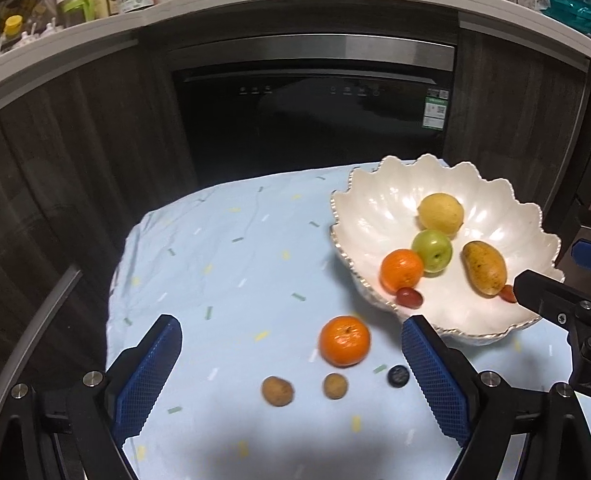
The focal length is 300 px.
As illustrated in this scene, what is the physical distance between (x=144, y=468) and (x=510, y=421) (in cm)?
26.9

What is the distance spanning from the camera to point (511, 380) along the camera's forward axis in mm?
212

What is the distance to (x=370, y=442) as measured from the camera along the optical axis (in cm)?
19.8

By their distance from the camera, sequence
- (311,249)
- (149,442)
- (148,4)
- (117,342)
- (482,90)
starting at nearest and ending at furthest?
1. (149,442)
2. (117,342)
3. (311,249)
4. (482,90)
5. (148,4)

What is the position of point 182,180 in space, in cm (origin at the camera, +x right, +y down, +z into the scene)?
(-30.3, -15.8, 74.2)

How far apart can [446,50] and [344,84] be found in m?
0.21

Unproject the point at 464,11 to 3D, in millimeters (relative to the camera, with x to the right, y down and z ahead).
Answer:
(291, -389, 330)

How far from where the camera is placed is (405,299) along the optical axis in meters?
0.27

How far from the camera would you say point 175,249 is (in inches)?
14.52

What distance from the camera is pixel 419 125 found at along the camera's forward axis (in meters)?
0.52

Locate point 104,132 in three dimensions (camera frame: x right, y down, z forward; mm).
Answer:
(-367, -207, 457)

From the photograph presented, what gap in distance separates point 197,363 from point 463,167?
42.0 centimetres

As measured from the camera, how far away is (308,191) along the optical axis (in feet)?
1.46

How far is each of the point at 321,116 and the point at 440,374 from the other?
0.56 m

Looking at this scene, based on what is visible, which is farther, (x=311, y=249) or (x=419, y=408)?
(x=311, y=249)

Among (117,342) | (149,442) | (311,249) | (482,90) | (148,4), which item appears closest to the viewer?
(149,442)

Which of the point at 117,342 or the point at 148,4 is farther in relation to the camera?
the point at 148,4

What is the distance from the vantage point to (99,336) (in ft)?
1.64

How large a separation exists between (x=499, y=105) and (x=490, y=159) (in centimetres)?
12.4

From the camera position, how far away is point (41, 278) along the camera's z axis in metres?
0.36

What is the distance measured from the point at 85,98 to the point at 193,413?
524mm

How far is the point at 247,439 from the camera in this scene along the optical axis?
205 mm
